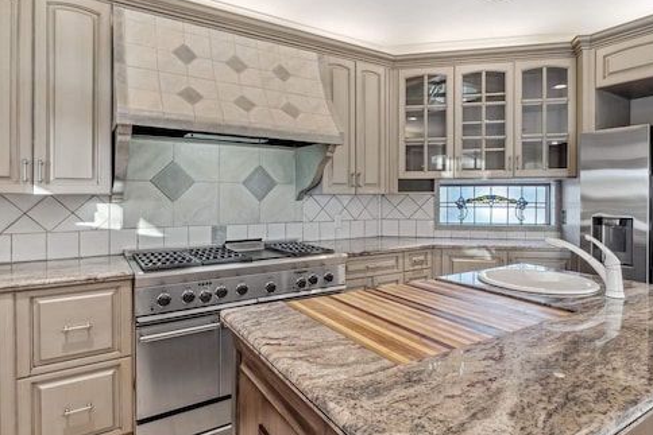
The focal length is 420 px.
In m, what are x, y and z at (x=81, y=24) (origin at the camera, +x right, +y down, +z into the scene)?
(-1.28, -1.01, 2.26)

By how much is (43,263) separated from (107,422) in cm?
94

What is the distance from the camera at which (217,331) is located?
227 centimetres

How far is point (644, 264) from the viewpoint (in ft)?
8.08

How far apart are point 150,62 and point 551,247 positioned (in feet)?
9.67

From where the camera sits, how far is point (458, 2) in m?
2.77

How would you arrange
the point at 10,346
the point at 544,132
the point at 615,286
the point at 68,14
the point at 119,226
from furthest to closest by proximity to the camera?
the point at 544,132 → the point at 119,226 → the point at 68,14 → the point at 10,346 → the point at 615,286

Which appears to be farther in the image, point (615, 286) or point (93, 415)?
point (93, 415)

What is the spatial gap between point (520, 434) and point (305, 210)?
9.23 feet

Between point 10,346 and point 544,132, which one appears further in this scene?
point 544,132

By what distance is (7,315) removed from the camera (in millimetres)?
1876

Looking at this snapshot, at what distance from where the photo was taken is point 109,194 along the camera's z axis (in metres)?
2.53

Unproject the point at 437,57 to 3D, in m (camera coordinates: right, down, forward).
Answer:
(0.92, -1.32, 3.41)

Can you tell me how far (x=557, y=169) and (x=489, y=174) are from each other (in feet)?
1.70

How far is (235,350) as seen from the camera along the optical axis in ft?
4.37

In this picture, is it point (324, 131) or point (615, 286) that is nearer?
point (615, 286)

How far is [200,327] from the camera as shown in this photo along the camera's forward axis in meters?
2.21

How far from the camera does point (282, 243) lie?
10.3 ft

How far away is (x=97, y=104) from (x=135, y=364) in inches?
54.1

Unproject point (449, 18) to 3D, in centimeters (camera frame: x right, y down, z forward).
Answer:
(91, -146, 303)

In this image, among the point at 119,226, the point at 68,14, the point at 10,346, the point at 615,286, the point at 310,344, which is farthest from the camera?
the point at 119,226

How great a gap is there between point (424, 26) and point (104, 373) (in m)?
3.08

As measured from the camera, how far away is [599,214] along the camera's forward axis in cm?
267
